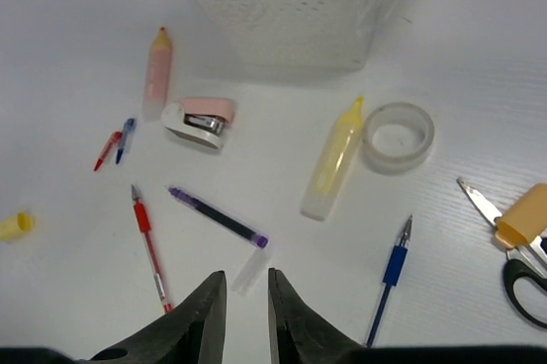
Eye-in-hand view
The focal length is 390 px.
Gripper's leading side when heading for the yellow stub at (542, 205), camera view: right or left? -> Right.
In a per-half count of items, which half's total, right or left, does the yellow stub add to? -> Right.
